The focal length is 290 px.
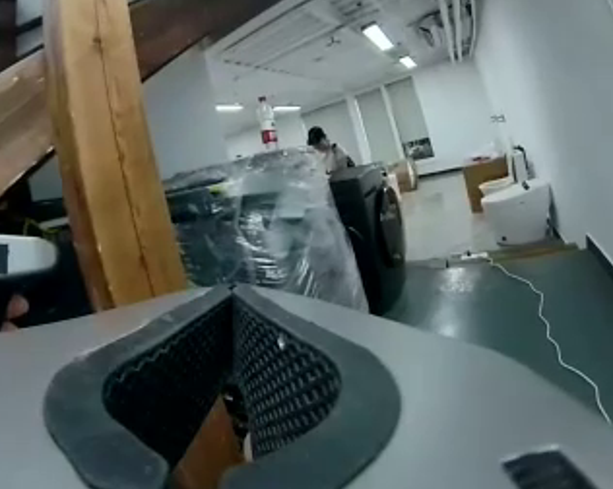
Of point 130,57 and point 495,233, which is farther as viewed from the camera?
point 495,233

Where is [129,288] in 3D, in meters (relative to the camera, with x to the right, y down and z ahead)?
(-0.289, 0.090, 0.451)

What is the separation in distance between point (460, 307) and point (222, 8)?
1.980m

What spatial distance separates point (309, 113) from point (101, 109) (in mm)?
4572

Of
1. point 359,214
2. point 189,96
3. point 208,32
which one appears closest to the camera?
point 208,32

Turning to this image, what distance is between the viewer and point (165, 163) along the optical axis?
87.28 inches

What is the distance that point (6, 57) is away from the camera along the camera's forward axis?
0.929 metres

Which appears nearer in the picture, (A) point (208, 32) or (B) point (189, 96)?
(A) point (208, 32)

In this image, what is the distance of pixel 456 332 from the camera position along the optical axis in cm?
156.5

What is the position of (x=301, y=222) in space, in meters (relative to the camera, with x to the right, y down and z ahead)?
(-0.014, -0.068, 0.930)

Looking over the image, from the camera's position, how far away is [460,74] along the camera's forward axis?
4.281 meters

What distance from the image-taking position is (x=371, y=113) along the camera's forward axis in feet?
14.950

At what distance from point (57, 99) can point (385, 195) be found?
1.771m

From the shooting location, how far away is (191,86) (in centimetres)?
238.3

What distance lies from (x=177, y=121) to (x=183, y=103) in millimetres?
207

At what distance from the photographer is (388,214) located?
1.862m

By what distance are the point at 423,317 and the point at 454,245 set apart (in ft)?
4.895

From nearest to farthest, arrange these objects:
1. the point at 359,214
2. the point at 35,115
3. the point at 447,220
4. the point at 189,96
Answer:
1. the point at 35,115
2. the point at 359,214
3. the point at 189,96
4. the point at 447,220

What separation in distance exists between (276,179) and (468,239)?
2.852 meters

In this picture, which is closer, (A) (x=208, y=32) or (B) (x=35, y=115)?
(B) (x=35, y=115)

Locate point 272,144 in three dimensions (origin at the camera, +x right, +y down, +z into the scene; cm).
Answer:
(-12.4, -38.6, 110.2)

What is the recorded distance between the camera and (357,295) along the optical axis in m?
1.313

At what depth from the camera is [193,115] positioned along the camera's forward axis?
7.991ft
